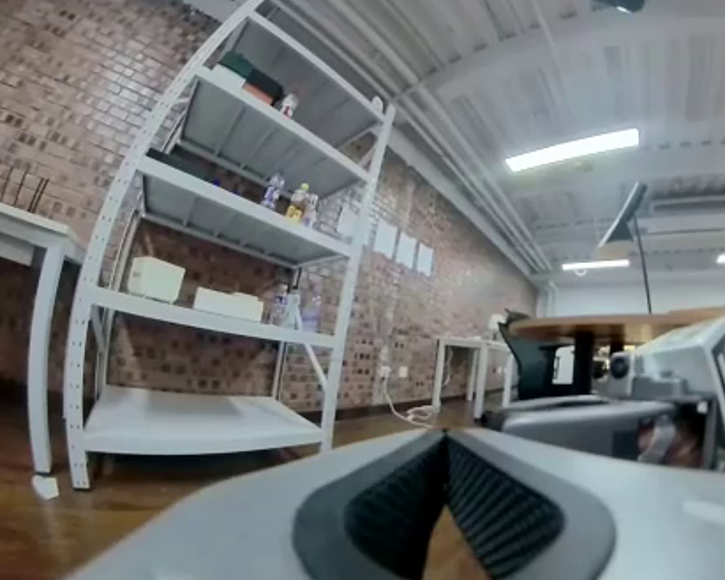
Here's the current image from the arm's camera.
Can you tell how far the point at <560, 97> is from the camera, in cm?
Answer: Roughly 157.4 cm.
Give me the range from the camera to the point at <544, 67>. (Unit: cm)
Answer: Roughly 140.9 cm.
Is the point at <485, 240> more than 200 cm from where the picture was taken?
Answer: Yes.
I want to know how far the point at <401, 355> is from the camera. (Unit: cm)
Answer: Looks like 214.2 cm.
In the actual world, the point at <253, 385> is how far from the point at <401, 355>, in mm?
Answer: Best guess: 1167 mm.
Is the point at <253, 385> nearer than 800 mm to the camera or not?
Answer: No.
